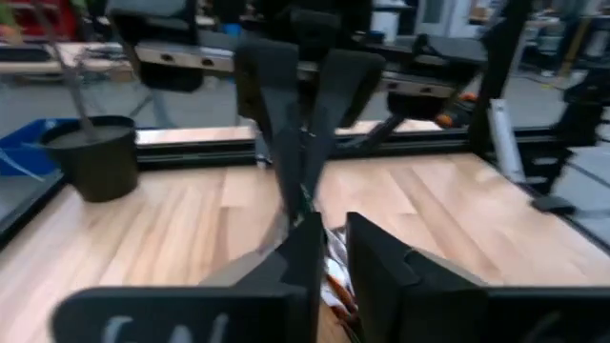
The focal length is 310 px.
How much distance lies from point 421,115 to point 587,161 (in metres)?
2.964

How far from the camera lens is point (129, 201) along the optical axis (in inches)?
17.68

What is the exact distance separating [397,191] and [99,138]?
0.446m

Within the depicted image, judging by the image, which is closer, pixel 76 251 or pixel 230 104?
pixel 76 251

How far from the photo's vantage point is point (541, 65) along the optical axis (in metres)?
4.428

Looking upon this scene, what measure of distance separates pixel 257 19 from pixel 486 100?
0.533m

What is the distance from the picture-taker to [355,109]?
0.167m

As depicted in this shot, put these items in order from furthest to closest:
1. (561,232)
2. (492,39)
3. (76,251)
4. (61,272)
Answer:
(492,39) > (561,232) > (76,251) > (61,272)

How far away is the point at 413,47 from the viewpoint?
167 mm

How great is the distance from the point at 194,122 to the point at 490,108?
2.465 metres

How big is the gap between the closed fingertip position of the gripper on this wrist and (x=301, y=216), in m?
0.024

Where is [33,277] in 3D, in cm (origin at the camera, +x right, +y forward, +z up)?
(-29.4, 32.8, -11.1)

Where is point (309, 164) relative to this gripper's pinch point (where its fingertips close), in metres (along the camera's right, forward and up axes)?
(-0.009, 0.027, 0.023)

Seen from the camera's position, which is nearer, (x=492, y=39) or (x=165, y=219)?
(x=165, y=219)

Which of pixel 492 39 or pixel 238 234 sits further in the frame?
pixel 492 39

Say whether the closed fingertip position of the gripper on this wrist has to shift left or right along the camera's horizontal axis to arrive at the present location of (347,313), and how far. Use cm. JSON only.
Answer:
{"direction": "right", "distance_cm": 2.1}

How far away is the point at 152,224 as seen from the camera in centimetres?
40.6

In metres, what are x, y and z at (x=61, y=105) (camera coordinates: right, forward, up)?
(-2.294, 2.844, 0.643)

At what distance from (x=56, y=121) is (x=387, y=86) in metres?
3.055

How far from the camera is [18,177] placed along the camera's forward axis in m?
2.024

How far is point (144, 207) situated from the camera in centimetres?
43.6

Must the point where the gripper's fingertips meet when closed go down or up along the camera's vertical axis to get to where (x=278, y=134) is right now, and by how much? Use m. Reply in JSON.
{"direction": "up", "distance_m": 0.036}

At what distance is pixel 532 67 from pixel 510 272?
544.8 centimetres

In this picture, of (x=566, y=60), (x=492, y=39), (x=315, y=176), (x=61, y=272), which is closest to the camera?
(x=315, y=176)

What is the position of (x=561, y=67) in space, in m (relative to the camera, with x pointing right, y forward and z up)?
(3.534, 4.239, 1.488)

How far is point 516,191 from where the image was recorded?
19.17 inches

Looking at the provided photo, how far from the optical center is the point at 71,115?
8.660 feet
